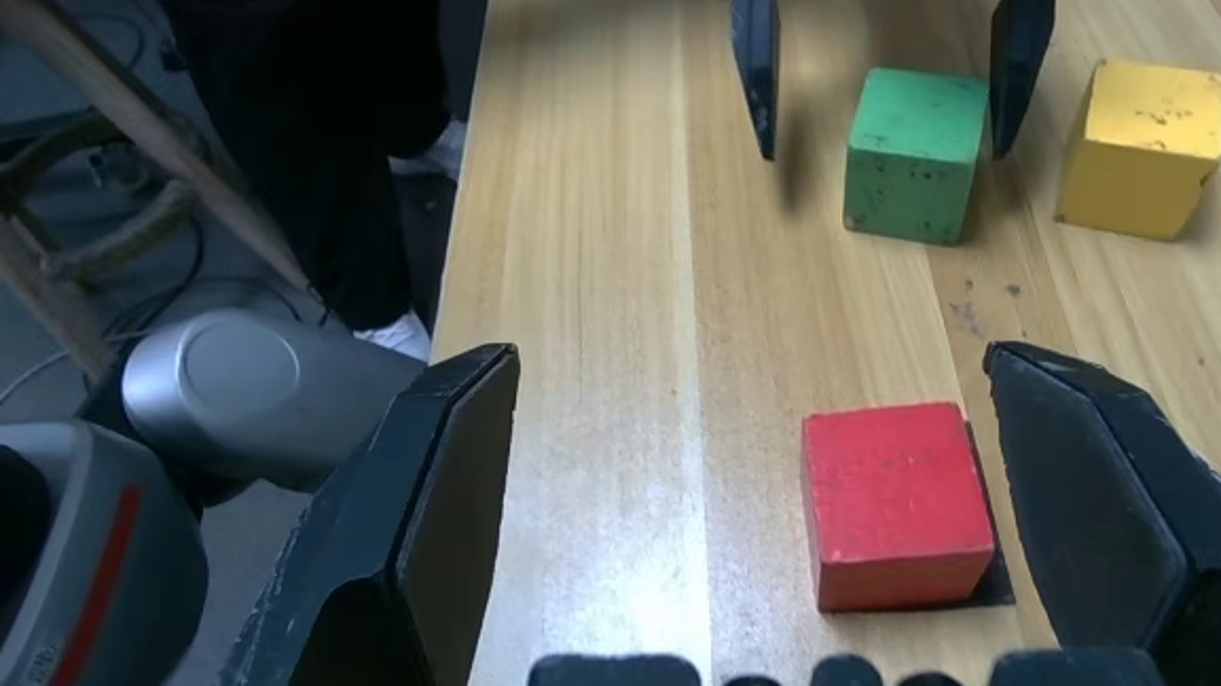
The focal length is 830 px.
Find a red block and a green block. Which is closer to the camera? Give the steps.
Red block: pixel (896, 504), depth ≈ 19.4 cm
Green block: pixel (919, 119), depth ≈ 26.4 cm
Comparison: 19.4 < 26.4
Closer to the camera: red block
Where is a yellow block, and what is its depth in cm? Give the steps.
Position in the image: (1145, 151)
Edges: (1130, 234), (1160, 69)
Size in the image = √((1160 - 1130)² + (234 - 69)²) = 168 px
True size ≈ 5.3 cm
Depth = focal length · true size / size in the image = 830 · 5.3 / 168 = 26.2 cm
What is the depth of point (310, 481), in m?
0.469
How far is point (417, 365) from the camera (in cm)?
52.8
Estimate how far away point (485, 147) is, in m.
0.337
